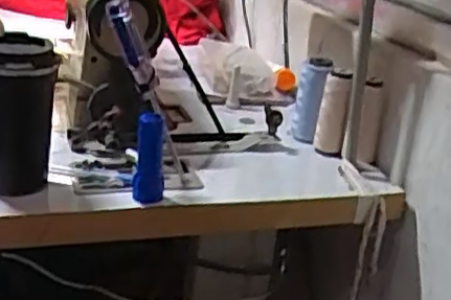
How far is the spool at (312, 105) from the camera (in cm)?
95.3
